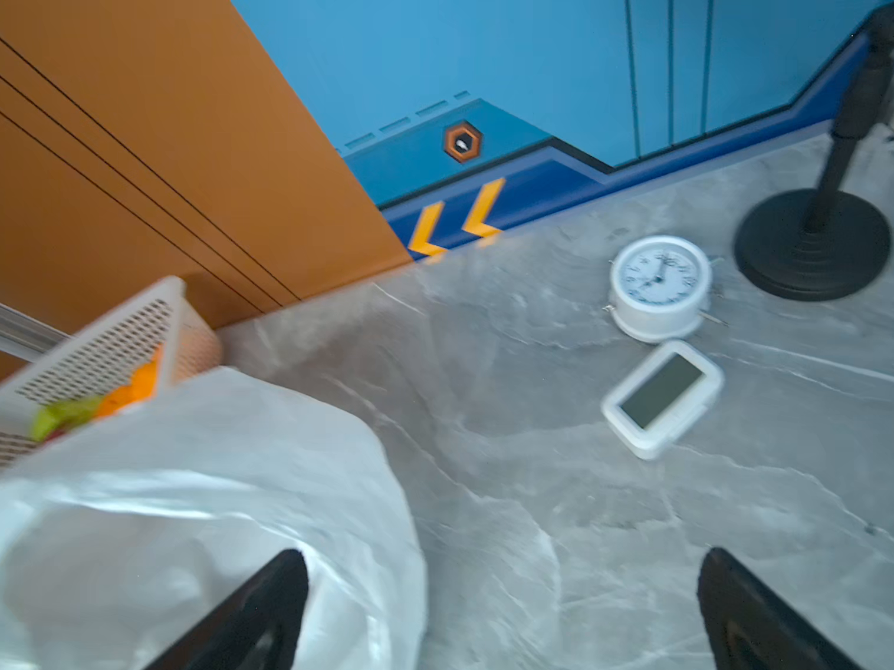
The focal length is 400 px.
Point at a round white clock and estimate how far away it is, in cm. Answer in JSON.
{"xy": [659, 281], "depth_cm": 34.5}
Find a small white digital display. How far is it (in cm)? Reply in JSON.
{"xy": [662, 398], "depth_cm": 31.0}
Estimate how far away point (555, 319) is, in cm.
41.8
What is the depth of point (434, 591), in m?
0.327
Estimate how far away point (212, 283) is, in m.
0.590
